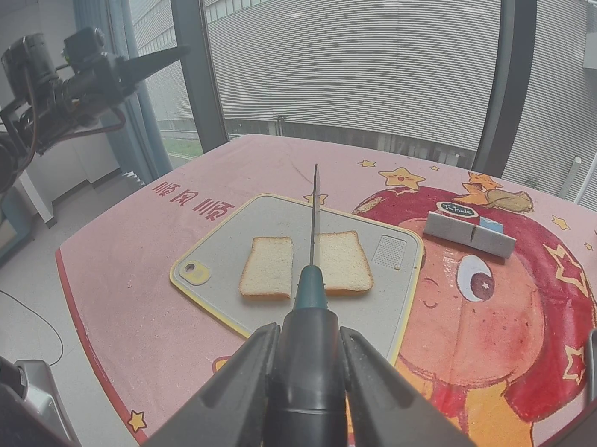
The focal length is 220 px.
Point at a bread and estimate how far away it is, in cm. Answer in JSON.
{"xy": [269, 268], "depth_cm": 22.6}
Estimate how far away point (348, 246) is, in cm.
24.5
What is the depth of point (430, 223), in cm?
26.2
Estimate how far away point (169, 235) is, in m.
0.298
